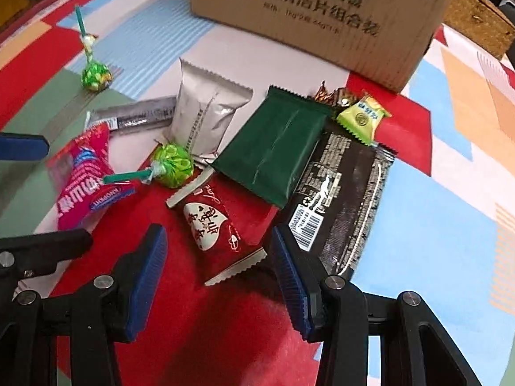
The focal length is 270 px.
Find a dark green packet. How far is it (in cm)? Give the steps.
Pixel: (272, 144)
Endpoints: (246, 122), (308, 161)
Size in pixels = √((308 − 246)² + (161 − 122)²) = 73 px
Physical size ≈ 4.9 cm
Distance = focal length × physical size ÷ size in pixels = 270 × 4.9 ÷ 73 = 18.1 cm
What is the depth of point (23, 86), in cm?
22.1
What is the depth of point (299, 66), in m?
0.229
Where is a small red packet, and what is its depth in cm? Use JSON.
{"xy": [210, 228], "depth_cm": 13.5}
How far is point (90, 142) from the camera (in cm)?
15.9
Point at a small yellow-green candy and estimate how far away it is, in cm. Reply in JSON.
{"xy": [363, 118], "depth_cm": 17.4}
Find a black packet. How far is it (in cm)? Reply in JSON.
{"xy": [343, 193], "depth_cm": 15.0}
